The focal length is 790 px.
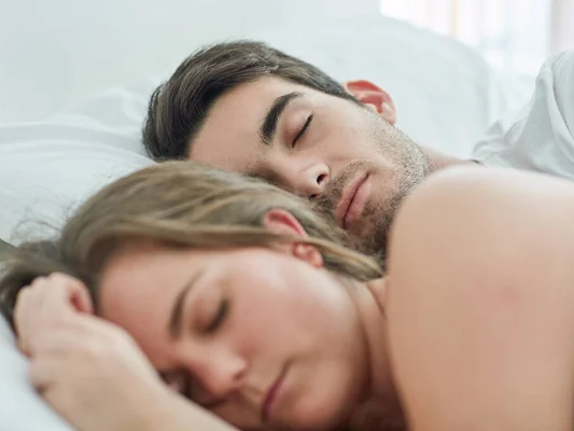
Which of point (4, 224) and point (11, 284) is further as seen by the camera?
point (4, 224)

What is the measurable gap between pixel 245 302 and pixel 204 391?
89 mm

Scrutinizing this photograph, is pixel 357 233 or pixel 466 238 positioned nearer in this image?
pixel 466 238

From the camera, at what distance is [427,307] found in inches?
24.7

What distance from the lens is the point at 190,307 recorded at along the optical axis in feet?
2.23

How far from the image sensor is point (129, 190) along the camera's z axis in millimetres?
801

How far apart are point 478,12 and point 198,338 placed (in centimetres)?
248

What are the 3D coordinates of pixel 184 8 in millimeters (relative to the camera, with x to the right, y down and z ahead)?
(-226, -459, 1747)

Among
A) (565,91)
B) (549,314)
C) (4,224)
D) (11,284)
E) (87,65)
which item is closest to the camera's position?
(549,314)

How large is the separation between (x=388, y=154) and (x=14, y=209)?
555mm

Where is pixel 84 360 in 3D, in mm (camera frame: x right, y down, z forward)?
(-166, 119, 649)

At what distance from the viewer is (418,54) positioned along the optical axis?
1767mm

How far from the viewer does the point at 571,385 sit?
0.61 meters

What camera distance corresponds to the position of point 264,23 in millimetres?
1961

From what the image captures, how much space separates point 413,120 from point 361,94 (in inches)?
7.5

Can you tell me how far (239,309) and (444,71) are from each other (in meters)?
1.20

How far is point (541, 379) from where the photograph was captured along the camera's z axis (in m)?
0.60

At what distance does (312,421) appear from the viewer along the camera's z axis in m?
0.70

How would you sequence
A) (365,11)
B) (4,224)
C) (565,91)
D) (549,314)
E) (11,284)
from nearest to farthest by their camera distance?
(549,314)
(11,284)
(4,224)
(565,91)
(365,11)

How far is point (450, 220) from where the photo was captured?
25.0 inches

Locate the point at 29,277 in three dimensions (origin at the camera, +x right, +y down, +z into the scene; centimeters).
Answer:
(-26, 6, 81)

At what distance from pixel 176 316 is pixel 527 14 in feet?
8.34

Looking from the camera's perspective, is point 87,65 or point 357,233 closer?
point 357,233
